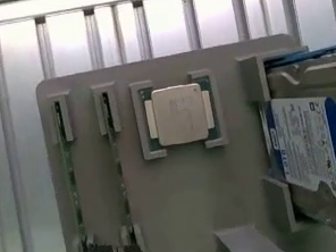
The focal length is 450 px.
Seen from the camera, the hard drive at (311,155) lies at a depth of 29.0 cm.
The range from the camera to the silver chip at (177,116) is 34.2 cm.
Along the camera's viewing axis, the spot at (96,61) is 35.5 cm out.
